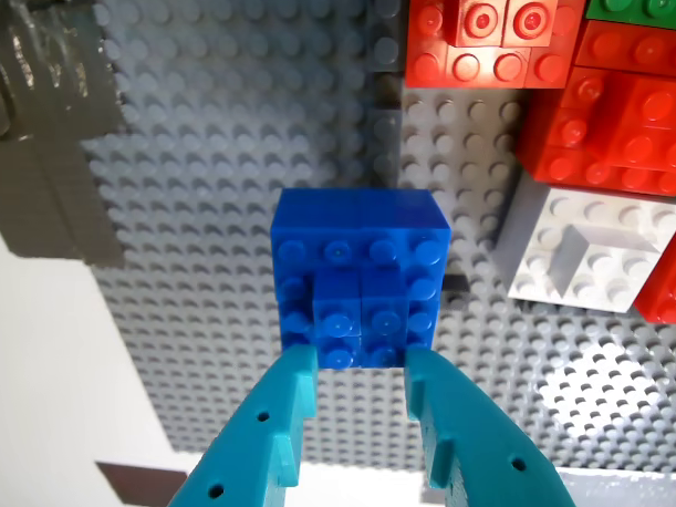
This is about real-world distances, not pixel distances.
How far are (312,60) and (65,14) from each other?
0.059m

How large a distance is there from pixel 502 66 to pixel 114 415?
21.2 cm

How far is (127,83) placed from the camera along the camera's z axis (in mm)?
100

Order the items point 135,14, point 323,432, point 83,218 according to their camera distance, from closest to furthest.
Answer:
point 135,14, point 83,218, point 323,432

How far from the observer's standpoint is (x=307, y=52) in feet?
0.301

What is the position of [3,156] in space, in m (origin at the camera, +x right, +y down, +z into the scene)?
(-0.100, -0.029, 0.119)

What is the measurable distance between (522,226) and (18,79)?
135mm

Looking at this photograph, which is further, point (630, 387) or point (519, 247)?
point (630, 387)

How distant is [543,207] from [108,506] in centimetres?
29.9

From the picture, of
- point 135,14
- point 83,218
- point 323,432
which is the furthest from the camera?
point 323,432

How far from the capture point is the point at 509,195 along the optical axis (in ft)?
0.340

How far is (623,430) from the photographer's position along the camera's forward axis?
0.486 feet

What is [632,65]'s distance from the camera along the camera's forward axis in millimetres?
70

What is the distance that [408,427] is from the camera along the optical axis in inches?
6.26

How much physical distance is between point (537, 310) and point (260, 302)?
0.086 m

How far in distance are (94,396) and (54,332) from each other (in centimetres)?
4.0

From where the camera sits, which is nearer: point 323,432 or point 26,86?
point 26,86

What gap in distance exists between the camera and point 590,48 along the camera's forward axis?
0.069 m

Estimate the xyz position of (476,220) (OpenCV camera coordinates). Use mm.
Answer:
(39, -9, 109)

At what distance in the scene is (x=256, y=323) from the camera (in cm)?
13.8

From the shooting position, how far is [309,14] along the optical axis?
0.287 feet

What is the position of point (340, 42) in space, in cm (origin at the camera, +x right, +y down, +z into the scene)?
(0.1, -4.8, 9.0)
